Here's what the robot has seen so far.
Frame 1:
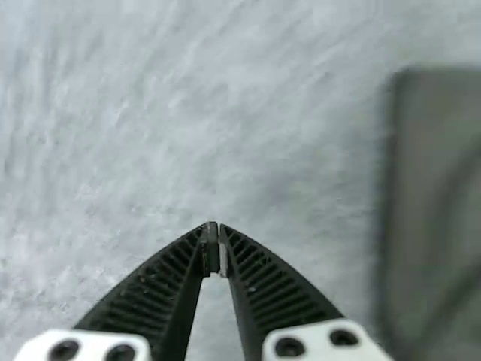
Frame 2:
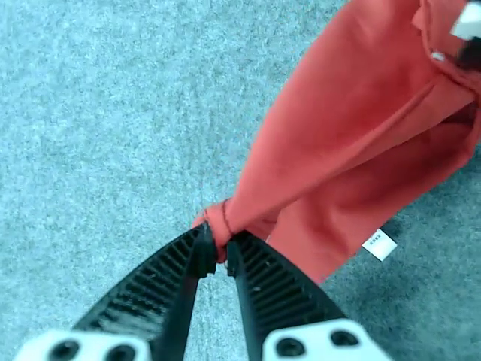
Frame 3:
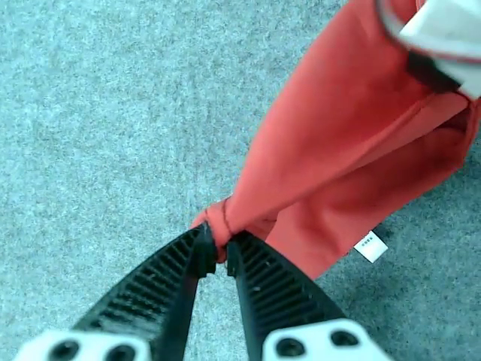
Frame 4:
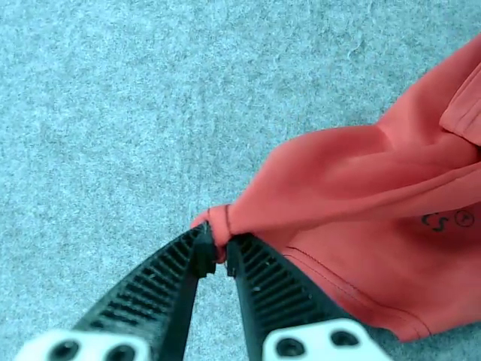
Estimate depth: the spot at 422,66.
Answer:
About 240 millimetres.
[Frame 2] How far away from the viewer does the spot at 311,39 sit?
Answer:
About 250 millimetres.
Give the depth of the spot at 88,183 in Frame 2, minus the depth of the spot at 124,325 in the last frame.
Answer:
215 millimetres.
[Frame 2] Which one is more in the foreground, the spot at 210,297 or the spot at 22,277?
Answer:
The spot at 210,297.
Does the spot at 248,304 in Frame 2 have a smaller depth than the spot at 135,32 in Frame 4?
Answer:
Yes.
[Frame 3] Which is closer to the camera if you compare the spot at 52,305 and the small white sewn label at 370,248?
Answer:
The small white sewn label at 370,248.
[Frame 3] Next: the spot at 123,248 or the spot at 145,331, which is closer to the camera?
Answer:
The spot at 145,331.
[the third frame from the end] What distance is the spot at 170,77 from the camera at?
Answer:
About 281 millimetres.
